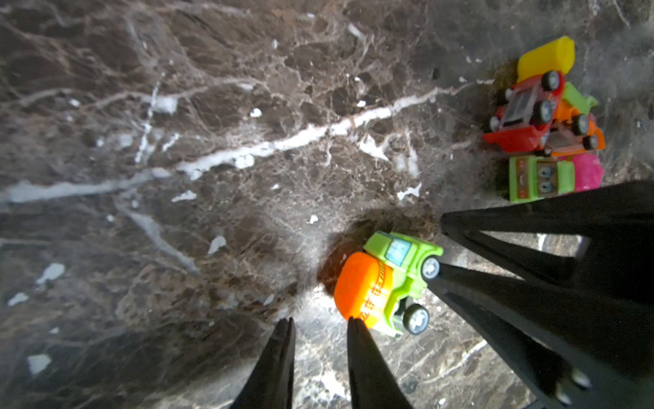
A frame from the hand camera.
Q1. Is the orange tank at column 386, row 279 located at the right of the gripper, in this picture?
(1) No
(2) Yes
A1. 2

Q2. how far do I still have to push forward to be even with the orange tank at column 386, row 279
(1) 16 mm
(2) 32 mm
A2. 1

